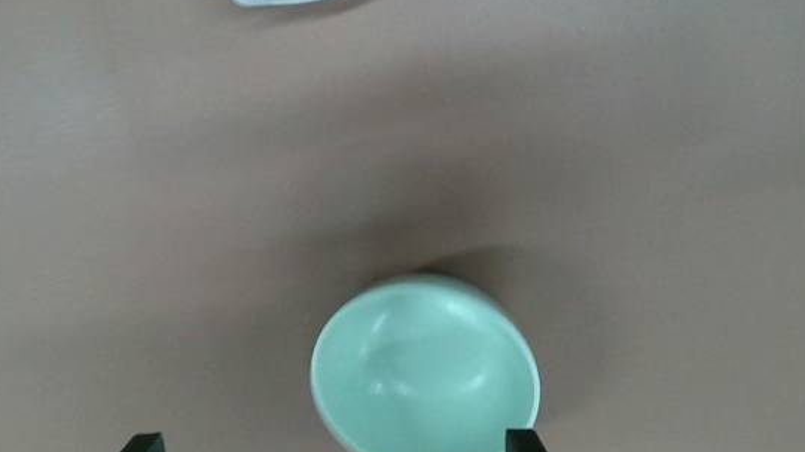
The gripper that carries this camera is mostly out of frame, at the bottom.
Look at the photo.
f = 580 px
What's the horizontal offset of the green bowl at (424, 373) from the tool tip in this view? A rough figure will do.
Answer:
5cm to the right
how far do the fingers have to go forward to get to the green bowl
A rough figure will do.
Answer:
22cm
